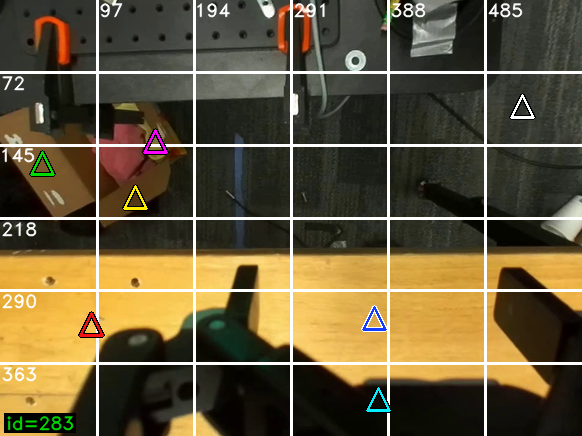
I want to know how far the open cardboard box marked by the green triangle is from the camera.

about 1.112 meters

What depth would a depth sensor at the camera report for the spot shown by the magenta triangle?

about 1.213 meters

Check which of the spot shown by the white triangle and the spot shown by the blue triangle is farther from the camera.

the spot shown by the white triangle

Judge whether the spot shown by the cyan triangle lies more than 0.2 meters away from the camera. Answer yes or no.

no

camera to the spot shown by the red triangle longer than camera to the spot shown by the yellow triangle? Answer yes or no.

no

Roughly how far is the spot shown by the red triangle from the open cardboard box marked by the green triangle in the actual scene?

about 0.846 meters

